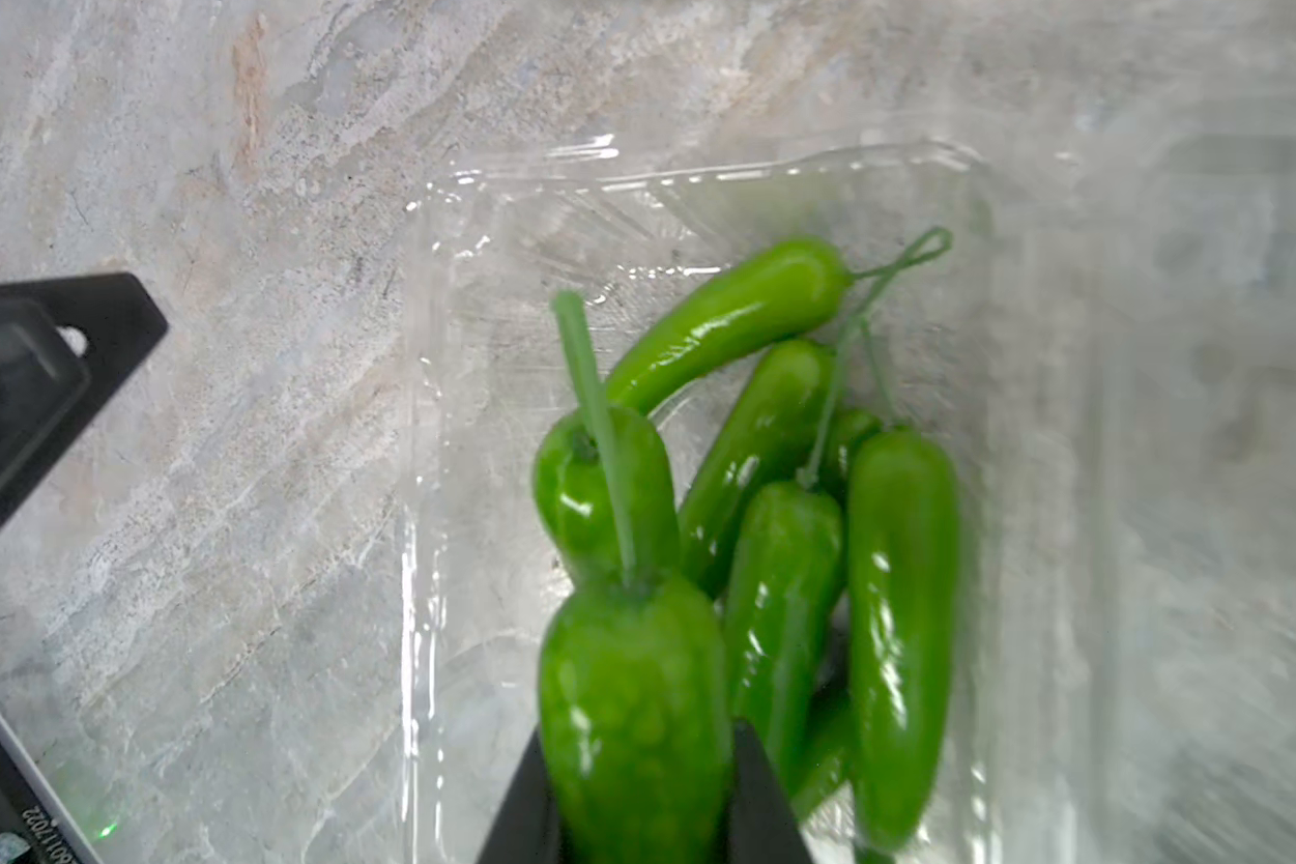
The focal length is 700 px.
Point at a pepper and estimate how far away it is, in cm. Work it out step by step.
Pixel: (902, 527)
Endpoints: (850, 656), (952, 656)
Span in the image = 952 − 850 = 102 px
Actual span ≈ 2.0 cm
Depth = focal length × actual span / span in the image = 700 × 2.0 / 102 = 13.7 cm
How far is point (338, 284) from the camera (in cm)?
24.8
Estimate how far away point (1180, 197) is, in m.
0.153
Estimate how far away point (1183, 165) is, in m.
0.153
